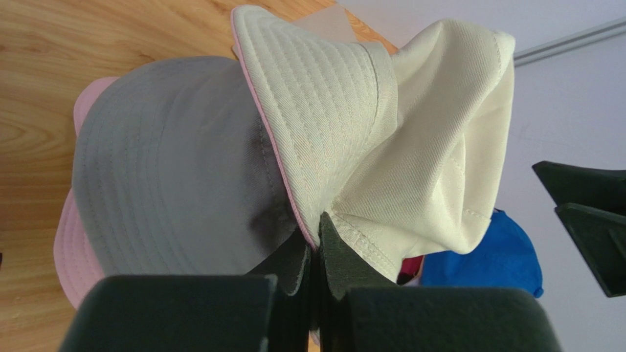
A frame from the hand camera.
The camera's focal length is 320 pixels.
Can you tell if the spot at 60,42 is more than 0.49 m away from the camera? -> nope
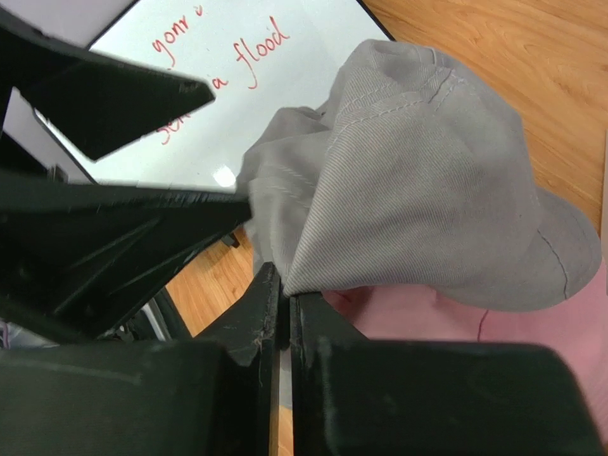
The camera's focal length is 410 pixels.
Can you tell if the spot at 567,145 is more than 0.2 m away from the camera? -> yep
